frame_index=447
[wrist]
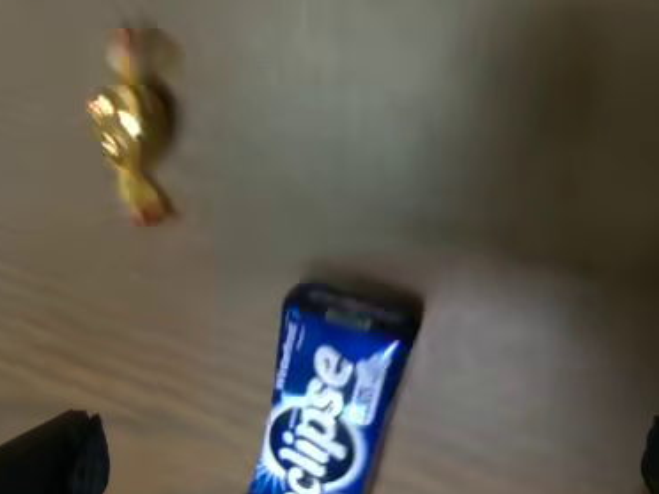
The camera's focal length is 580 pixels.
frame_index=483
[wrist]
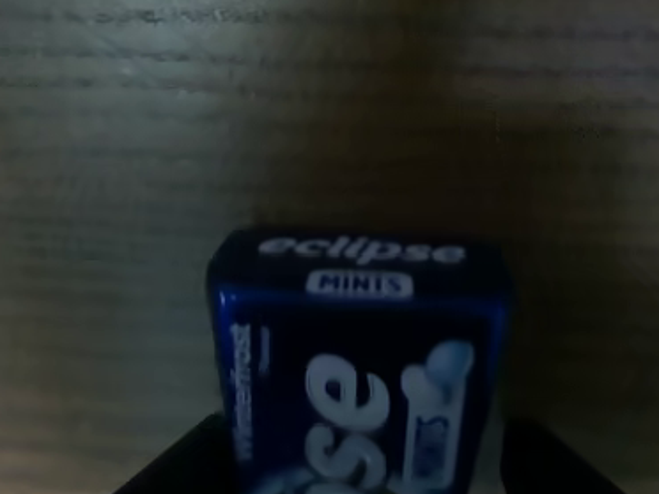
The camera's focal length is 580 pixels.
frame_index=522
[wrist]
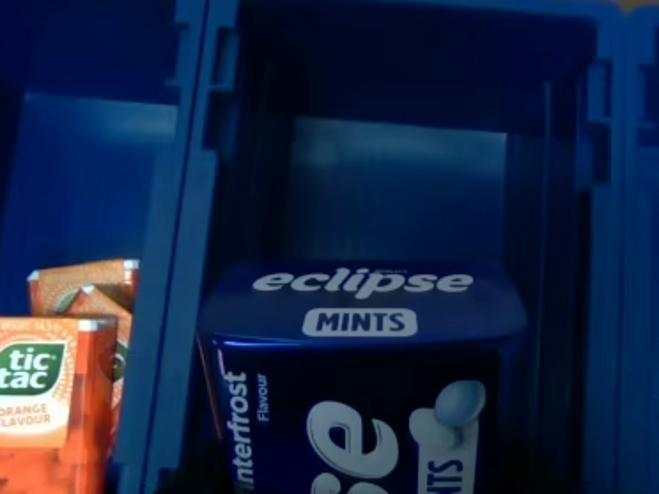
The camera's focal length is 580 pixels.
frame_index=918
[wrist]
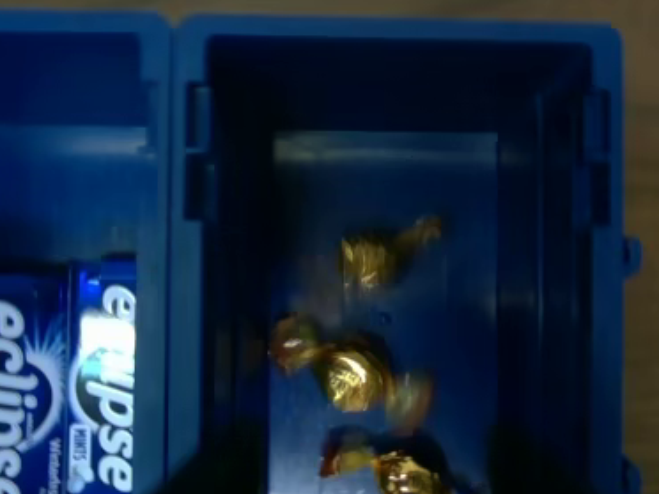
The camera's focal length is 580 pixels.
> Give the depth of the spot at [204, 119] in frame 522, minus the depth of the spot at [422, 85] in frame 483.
5.1 cm.
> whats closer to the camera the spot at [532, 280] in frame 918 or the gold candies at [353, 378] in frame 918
The spot at [532, 280] in frame 918.
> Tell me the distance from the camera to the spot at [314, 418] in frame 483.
Approx. 7.2 cm.
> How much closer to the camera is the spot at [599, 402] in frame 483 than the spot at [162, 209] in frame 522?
3.2 cm.
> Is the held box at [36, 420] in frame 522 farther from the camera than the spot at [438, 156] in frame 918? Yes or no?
No.
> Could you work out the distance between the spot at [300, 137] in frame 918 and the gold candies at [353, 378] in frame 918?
Approx. 8.6 cm.
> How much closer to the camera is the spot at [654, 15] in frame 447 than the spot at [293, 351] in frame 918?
6.4 cm.
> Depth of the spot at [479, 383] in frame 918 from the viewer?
Approx. 20.5 cm.
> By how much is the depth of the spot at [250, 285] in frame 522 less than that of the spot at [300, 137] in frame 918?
13.8 cm.
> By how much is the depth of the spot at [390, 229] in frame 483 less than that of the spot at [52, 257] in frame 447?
12.0 cm.
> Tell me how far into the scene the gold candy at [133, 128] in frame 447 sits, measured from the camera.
Approx. 17.5 cm.
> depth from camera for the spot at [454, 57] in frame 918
Approx. 14.0 cm.
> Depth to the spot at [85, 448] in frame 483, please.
Approx. 11.0 cm.
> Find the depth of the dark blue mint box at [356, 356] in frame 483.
Approx. 6.8 cm.
